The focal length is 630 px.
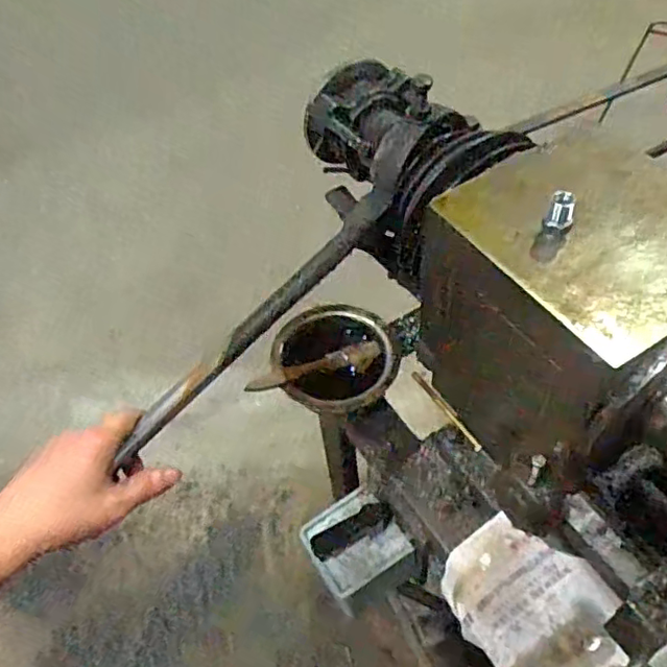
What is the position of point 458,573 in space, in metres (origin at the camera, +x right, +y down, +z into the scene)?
(0.119, 0.229, 0.589)

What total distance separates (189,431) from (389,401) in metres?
0.866

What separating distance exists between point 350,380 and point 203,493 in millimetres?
875

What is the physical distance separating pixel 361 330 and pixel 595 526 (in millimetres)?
311

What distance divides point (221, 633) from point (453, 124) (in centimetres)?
114.2

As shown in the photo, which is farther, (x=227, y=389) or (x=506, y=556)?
(x=227, y=389)

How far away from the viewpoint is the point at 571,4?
141.9 cm

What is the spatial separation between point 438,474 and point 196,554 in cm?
95.8

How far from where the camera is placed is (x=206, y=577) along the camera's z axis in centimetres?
138.1

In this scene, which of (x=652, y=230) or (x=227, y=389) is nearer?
(x=652, y=230)

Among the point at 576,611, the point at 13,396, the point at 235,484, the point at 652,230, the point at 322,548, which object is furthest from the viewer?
the point at 235,484

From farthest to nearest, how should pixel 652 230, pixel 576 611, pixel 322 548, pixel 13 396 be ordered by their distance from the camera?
pixel 322 548, pixel 576 611, pixel 652 230, pixel 13 396

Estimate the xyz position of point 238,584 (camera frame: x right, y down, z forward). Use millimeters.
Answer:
(-203, 536, 1322)

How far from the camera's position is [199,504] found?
142.5 cm

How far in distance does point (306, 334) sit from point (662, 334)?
1.281 ft

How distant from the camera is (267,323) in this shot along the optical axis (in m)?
0.523

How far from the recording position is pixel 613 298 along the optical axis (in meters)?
0.376

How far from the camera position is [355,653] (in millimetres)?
1239

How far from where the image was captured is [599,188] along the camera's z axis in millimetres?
425

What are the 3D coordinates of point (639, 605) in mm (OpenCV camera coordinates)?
(204, 182, 411)

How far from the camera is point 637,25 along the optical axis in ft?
4.643

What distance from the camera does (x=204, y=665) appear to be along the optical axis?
1.252 metres

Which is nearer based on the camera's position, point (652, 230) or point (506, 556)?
point (652, 230)
